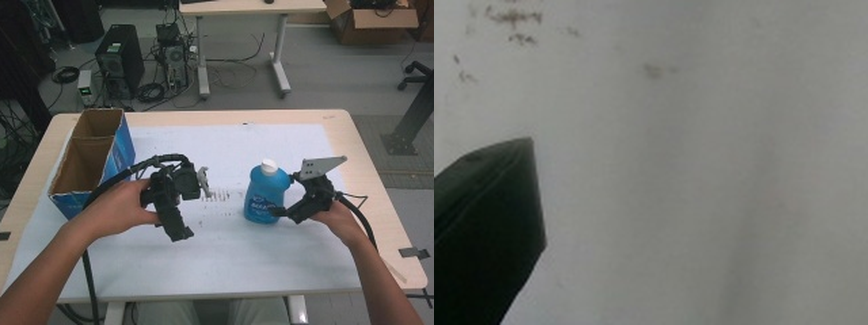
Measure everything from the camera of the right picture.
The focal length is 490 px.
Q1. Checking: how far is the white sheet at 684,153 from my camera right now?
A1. 24.3 centimeters

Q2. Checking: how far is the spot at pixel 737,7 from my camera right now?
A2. 22.9 centimeters

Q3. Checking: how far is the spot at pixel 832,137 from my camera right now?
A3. 22.7 centimeters

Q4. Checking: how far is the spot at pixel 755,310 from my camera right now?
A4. 24.5 centimeters

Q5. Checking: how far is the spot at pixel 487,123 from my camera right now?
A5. 26.5 centimeters

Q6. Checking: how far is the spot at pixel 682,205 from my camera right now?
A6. 24.7 centimeters

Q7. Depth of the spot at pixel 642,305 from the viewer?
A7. 25.8 centimeters

